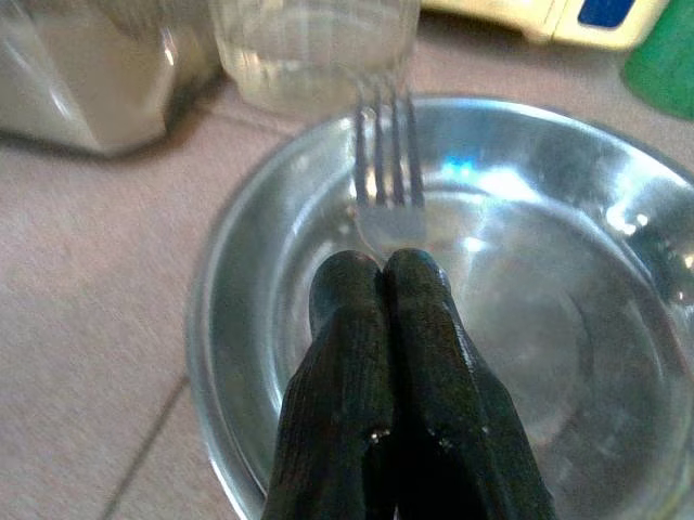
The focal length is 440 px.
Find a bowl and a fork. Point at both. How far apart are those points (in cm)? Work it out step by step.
Bowl: pixel (560, 222), depth ≈ 16.7 cm
Fork: pixel (388, 184), depth ≈ 16.0 cm
Gap across the image ≈ 6.8 cm
Depth gap = 16.7 - 16.0 = 0.7 cm
Total distance = √(gap across the image² + depth gap²) = √(6.8² + 0.7²) = 6.8 cm
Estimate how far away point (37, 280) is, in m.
0.147
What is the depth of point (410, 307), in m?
0.076
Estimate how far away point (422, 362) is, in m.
0.063
